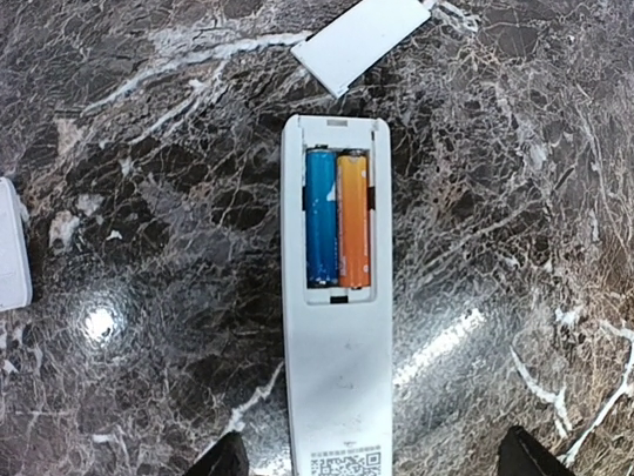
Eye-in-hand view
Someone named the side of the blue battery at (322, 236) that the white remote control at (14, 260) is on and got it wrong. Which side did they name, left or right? right
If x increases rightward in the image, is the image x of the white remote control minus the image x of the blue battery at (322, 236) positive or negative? negative
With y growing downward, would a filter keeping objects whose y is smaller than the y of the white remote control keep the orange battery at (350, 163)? yes
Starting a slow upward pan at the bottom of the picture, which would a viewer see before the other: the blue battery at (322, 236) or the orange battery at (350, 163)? the blue battery
